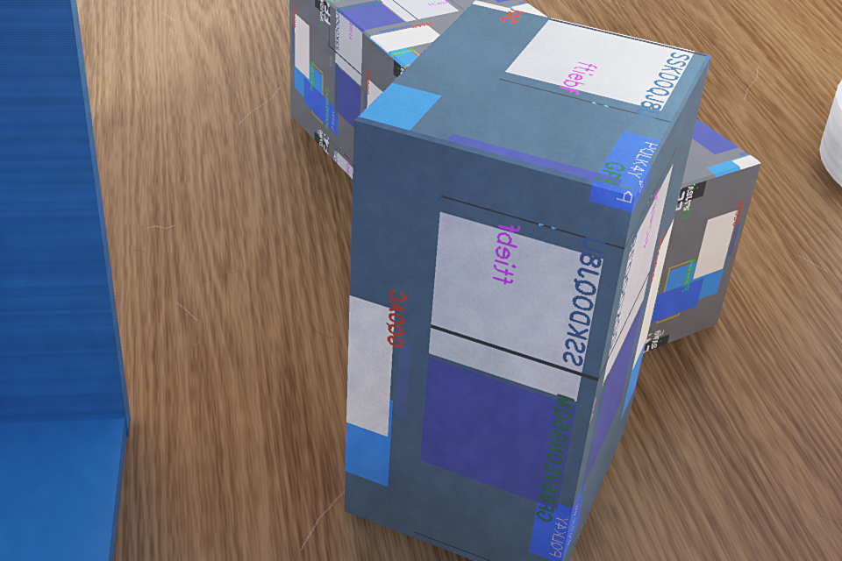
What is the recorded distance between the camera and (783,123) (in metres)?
0.540

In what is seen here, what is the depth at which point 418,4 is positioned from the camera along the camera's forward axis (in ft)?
1.497

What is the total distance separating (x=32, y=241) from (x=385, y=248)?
0.100 meters

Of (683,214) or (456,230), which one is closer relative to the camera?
(456,230)

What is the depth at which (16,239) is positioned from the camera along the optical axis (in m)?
0.311

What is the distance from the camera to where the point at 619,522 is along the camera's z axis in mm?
343

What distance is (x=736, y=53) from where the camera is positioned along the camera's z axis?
59.5 cm

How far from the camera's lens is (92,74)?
53.9 cm

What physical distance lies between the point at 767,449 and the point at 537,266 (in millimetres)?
148

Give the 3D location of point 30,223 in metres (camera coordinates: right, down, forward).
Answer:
(-0.102, -0.015, 0.308)

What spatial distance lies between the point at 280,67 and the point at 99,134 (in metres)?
0.098

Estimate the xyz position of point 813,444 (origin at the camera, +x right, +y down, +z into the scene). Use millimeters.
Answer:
(125, 52, 374)

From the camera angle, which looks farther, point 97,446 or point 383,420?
point 97,446

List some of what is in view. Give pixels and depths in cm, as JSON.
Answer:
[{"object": "box", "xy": [508, 275], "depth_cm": 26.8}]

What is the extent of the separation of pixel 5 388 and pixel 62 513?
4.3 centimetres

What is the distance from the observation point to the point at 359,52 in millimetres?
443

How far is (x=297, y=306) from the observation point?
0.414m
